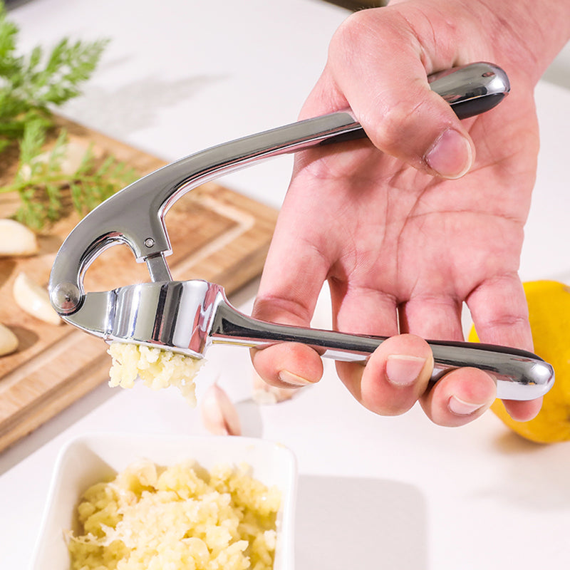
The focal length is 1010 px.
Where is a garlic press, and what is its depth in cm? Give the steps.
Pixel: (209, 301)
Opposite edges: (52, 269), (540, 358)
Size in the image = sqrt((540 - 52)^2 + (358 - 269)^2) = 496 px
True size ≈ 17.0 cm
Depth = focal length * true size / size in the image = 1010 * 17.0 / 496 = 34.6 cm
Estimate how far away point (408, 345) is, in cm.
33.4
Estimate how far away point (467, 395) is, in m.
0.337
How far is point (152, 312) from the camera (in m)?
0.330
